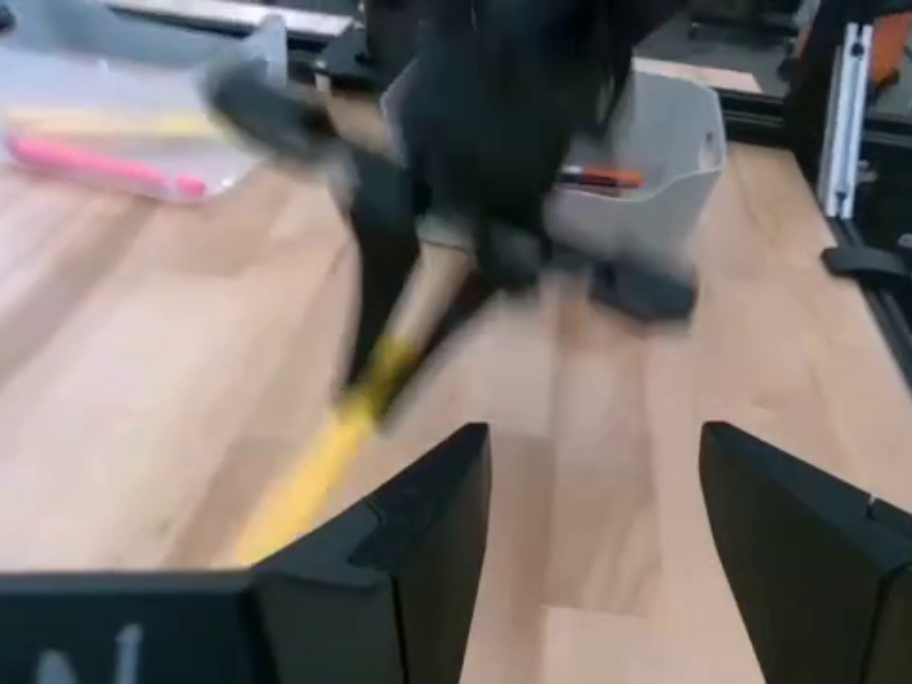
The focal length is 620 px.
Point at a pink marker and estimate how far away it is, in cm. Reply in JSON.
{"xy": [48, 154], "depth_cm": 38.1}
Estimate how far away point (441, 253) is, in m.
0.371
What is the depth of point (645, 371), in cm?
32.8
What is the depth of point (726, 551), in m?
0.095
